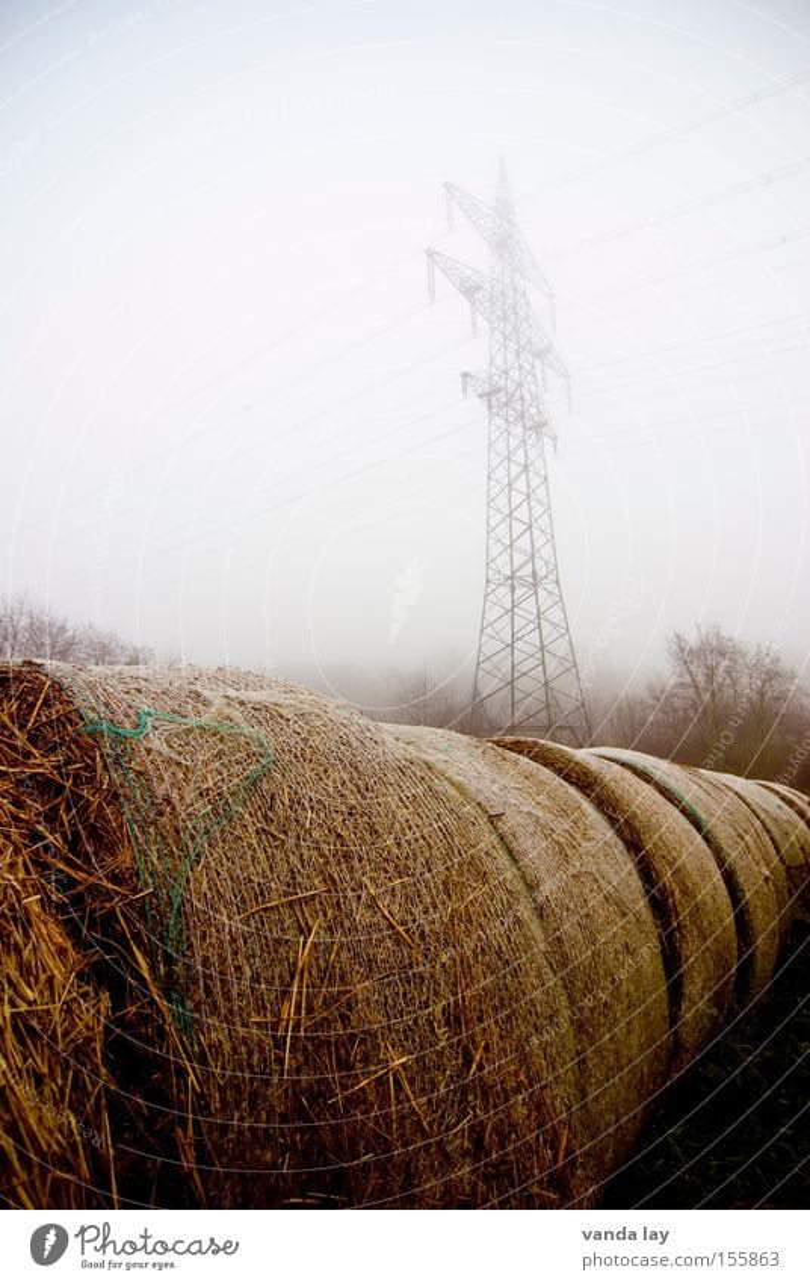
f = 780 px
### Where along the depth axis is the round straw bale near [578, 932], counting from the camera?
Approximately 2.33 m.

